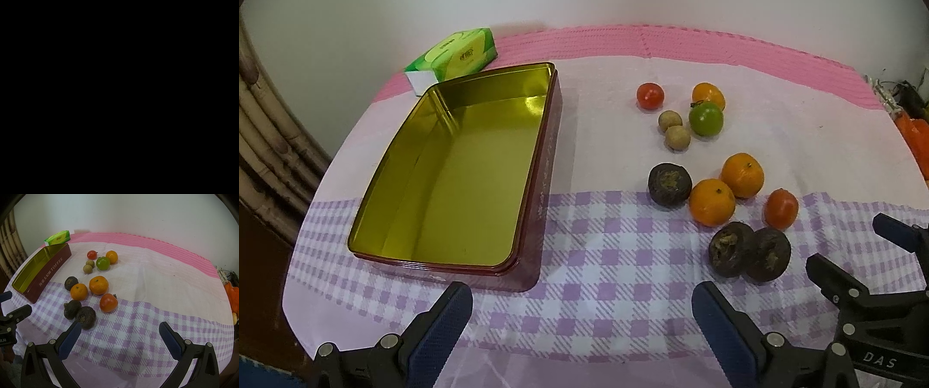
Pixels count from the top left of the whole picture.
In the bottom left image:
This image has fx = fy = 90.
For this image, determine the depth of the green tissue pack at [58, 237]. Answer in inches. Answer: 12.8
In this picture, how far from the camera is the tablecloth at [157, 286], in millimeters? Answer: 215
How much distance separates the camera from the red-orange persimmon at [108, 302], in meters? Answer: 0.159
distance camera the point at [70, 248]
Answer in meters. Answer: 0.327
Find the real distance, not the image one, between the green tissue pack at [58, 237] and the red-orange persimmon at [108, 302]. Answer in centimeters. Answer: 46.0
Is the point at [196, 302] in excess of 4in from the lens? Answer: Yes
